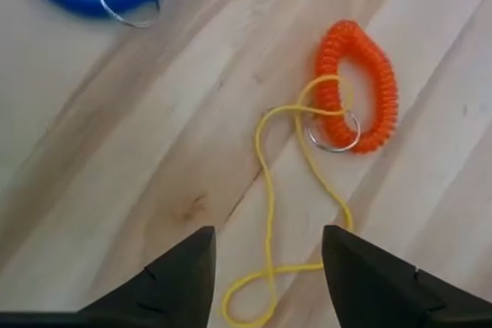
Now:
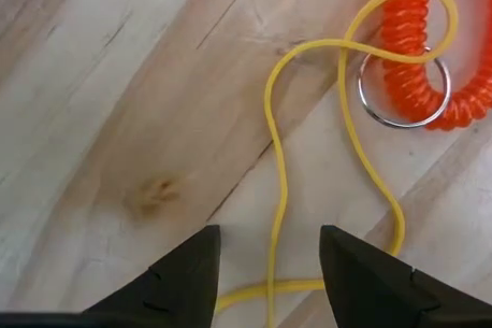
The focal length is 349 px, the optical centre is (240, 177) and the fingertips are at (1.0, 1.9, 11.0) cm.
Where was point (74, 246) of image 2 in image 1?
[136, 247]
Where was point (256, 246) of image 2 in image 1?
[255, 240]
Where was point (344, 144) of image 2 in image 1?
[306, 168]
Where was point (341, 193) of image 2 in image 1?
[308, 199]
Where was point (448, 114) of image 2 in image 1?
[363, 143]
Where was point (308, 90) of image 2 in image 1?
[280, 136]
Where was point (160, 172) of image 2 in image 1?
[194, 191]
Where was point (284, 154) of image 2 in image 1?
[270, 175]
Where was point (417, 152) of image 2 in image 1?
[351, 170]
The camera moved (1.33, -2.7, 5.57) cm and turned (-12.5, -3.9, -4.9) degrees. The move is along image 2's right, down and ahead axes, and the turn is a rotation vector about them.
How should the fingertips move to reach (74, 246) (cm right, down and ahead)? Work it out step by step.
Match in image 1: (136, 247)
Lens distortion: small
Without the rotation = (136, 247) rotated by (12.5, 3.9, 4.9) degrees = (161, 162)
Parallax in x = 161 − 74 = 87 px
Pixels from centre = 161 − 240 = -79 px
Depth = (focal length × move right − pixels from centre × move ahead) ÷ parallax = (349 × 1.33 − (-79) × 5.57) ÷ 87 = (464.17 − (-440.03)) ÷ 87 = 904.2 ÷ 87 = 10.4 cm
Right of the camera = (x − centre x) × depth ÷ focal length = (74 − 240) × 10.4 ÷ 349 = -4.9 cm
Down from the camera = (y − centre y) × depth ÷ focal length = (246 − 177) × 10.4 ÷ 349 = 2.1 cm
From the fingertips = (right, down, depth) − fingertips = (-4.9, 2.1, 10.4) − (1.0, 1.9, 11.0) = (-5.9, 0.2, -0.6) cm
Would closing now pinch that exact spot? no
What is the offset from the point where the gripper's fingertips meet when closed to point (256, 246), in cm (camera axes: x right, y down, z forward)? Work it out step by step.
Match in image 1: (255, 240)
Lens distortion: small
Without the rotation = (255, 240) rotated by (12.5, 3.9, 4.9) degrees = (276, 165)
Parallax in y = 165 − 246 = -81 px
Pixels from centre = 165 − 177 = -12 px
Depth = (focal length × move down − pixels from centre × move ahead) ÷ parallax = (349 × (-2.7) − (-12) × 5.57) ÷ (-81) = (-942.3 − (-66.84)) ÷ (-81) = -875.46 ÷ (-81) = 10.8 cm
Right of the camera = (x − centre x) × depth ÷ focal length = (256 − 240) × 10.8 ÷ 349 = 0.5 cm
Down from the camera = (y − centre y) × depth ÷ focal length = (246 − 177) × 10.8 ÷ 349 = 2.1 cm
From the fingertips = (right, down, depth) − fingertips = (0.5, 2.1, 10.8) − (1.0, 1.9, 11.0) = (-0.5, 0.2, -0.2) cm
Would closing now pinch that exact spot? yes
